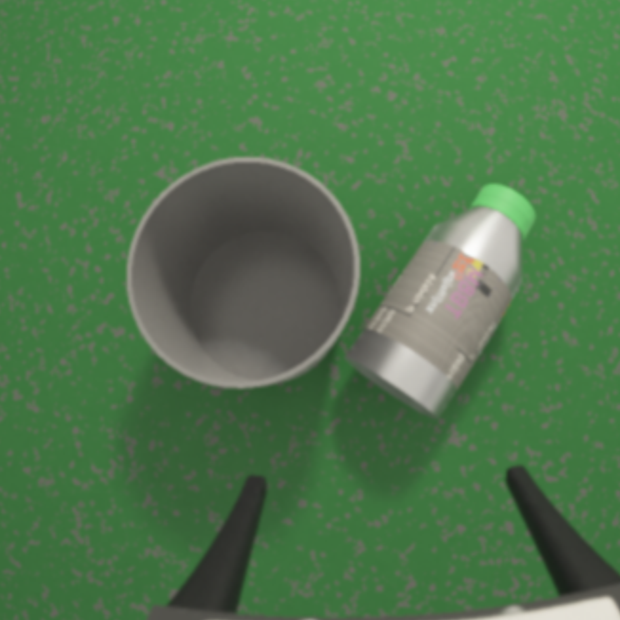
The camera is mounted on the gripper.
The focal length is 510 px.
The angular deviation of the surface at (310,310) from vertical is 90°.
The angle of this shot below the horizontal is 80°.
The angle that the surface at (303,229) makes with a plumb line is 3°.
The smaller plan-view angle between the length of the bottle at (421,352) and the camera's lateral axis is 54°.
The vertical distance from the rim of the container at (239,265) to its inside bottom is 7 cm.
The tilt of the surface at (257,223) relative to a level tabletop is 85°.
